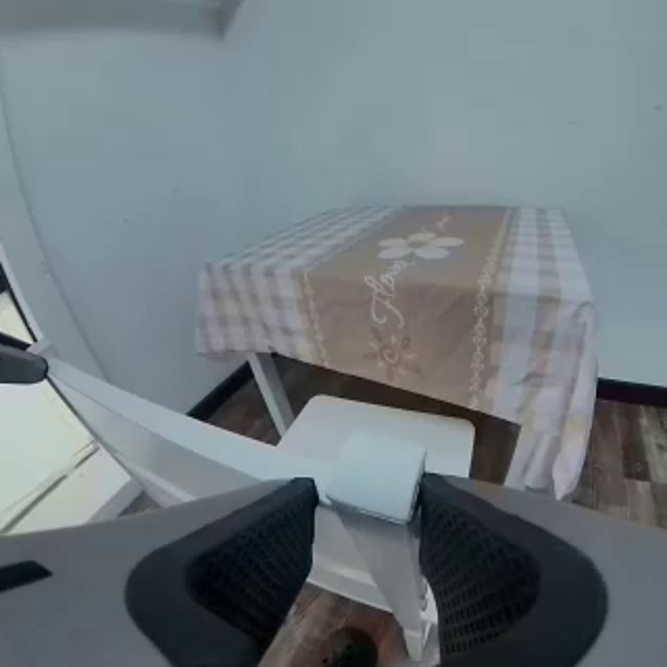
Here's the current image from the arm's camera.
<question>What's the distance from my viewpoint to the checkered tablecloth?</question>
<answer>Approximately 432 millimetres.</answer>
